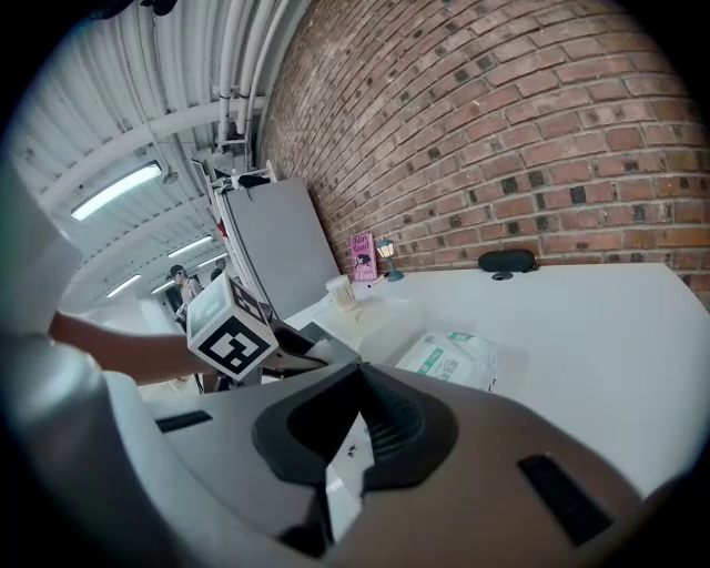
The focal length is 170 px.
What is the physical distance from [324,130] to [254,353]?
1.08 m

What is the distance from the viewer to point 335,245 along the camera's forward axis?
45.54 inches

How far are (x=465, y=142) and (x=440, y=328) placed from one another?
0.52m

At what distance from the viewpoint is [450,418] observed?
0.05 m

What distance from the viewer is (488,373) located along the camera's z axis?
14.6cm

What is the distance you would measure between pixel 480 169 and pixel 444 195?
0.472ft

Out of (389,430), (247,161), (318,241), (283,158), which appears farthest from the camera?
(247,161)

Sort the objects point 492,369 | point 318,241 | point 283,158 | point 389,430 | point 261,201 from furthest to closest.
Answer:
point 283,158 > point 318,241 > point 261,201 > point 492,369 > point 389,430

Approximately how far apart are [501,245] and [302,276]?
96.2 centimetres

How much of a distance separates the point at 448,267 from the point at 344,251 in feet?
2.26

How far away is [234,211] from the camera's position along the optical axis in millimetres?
756

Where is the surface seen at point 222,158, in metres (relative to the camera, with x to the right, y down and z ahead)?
(-1.643, -1.504, 1.418)

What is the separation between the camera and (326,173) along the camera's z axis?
0.89m

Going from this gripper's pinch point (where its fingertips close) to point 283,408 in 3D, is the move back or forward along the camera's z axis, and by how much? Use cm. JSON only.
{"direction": "back", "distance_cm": 5.2}

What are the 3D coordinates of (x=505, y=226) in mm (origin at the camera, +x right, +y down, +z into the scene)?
(423, -159, 379)

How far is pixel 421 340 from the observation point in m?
0.24

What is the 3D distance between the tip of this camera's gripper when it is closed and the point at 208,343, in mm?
126

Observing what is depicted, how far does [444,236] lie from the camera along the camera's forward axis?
548mm

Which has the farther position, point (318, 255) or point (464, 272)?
point (318, 255)

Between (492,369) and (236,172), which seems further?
(236,172)

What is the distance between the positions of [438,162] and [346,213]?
1.870 ft

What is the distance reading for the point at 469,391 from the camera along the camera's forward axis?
0.06 metres

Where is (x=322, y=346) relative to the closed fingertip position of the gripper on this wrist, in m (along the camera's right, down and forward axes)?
(-0.053, 0.054, 0.159)

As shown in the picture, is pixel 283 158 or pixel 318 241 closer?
pixel 318 241

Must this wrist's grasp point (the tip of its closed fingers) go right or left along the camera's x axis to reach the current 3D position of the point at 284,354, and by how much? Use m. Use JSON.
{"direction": "left", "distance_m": 0.087}

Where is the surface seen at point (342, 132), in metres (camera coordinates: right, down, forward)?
(-0.077, -0.727, 0.655)

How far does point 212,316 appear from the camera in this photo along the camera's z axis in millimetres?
119
